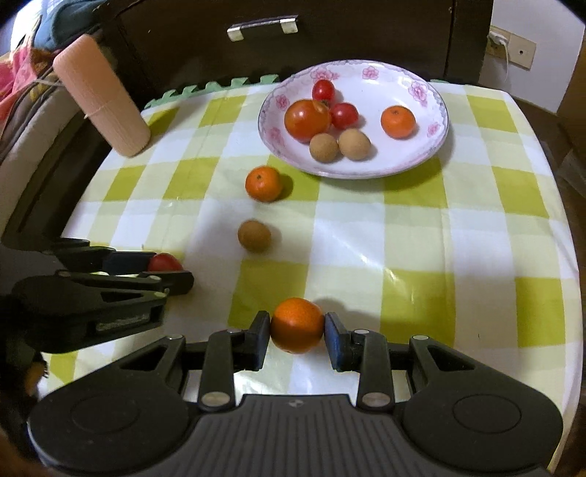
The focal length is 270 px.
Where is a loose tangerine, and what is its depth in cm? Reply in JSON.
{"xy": [263, 183], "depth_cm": 22.5}
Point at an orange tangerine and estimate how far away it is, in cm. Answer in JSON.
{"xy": [297, 324], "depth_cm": 13.3}
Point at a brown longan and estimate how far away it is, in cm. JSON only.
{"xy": [253, 236], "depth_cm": 20.9}
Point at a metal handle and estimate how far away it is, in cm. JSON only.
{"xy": [262, 26], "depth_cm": 24.4}
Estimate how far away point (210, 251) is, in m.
0.23
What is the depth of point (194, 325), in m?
0.21
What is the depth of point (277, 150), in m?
0.23
